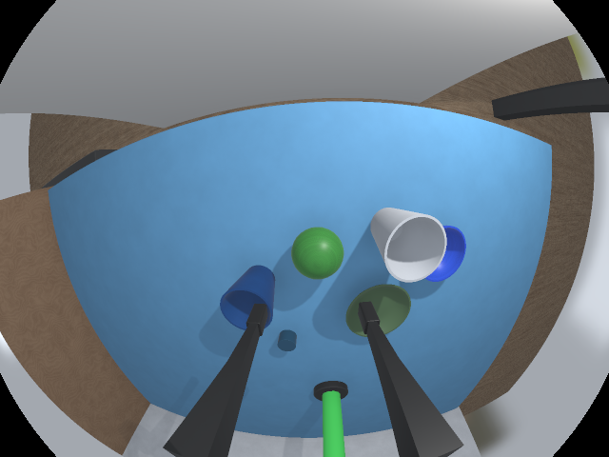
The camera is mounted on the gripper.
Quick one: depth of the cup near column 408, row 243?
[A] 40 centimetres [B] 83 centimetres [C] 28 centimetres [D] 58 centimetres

C

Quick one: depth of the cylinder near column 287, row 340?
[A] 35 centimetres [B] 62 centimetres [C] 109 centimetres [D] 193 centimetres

A

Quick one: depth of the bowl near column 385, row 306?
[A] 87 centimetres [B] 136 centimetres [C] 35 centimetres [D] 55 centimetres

C

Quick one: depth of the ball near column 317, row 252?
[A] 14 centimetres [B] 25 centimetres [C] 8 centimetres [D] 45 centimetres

B

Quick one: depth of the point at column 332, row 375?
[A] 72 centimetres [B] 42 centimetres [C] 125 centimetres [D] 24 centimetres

B

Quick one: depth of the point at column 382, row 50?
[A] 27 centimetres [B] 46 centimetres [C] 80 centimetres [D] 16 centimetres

B

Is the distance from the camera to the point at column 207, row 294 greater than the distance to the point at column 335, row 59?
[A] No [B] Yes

A

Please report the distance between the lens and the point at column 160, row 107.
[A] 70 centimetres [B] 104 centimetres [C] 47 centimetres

A

